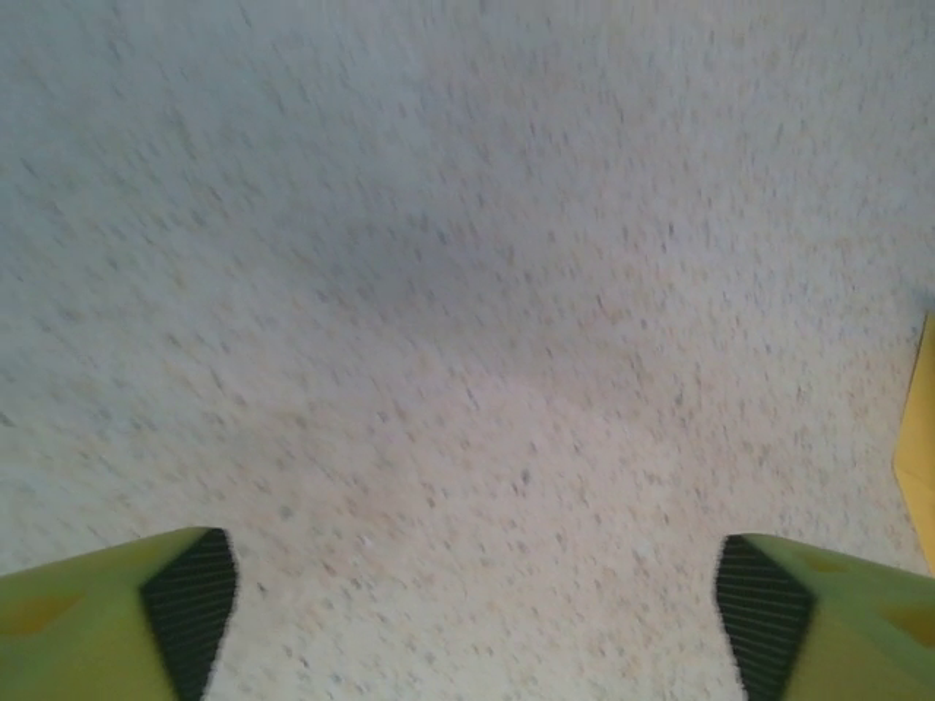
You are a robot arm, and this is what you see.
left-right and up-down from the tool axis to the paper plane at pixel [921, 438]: right by 24.7 cm; down by 11.3 cm
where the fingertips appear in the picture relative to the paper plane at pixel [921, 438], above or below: below
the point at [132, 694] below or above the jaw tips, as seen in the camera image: below
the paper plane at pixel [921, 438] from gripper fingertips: 33.3 cm
